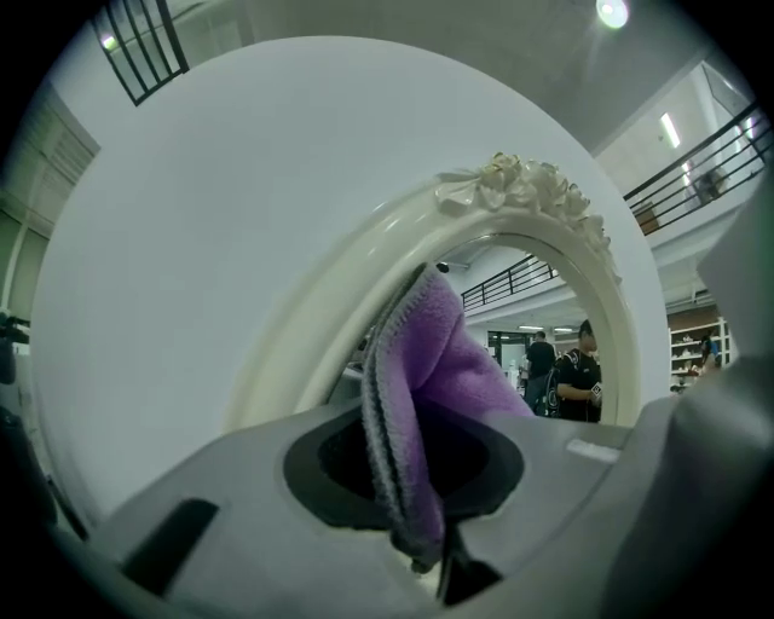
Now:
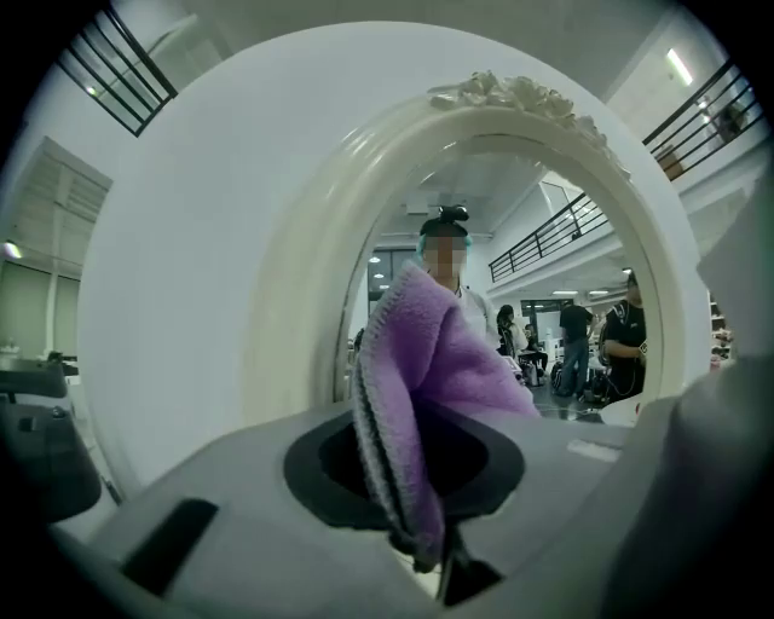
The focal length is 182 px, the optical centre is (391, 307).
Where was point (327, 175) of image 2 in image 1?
[289, 329]
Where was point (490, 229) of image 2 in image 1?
[467, 260]
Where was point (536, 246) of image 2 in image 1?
[508, 282]
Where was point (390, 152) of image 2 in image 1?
[371, 304]
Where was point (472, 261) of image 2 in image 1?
hidden
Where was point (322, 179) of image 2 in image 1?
[283, 333]
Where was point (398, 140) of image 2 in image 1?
[384, 282]
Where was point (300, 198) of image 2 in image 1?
[257, 354]
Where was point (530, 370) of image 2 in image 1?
hidden
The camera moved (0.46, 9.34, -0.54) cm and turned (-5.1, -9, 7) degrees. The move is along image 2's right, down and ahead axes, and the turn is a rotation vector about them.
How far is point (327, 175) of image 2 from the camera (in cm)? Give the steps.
In image 1: (289, 329)
Lens distortion: too large to triangulate
Estimated depth: about 9.9 cm
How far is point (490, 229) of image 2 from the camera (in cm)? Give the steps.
In image 1: (467, 260)
Lens distortion: too large to triangulate
Estimated depth: about 580.0 cm
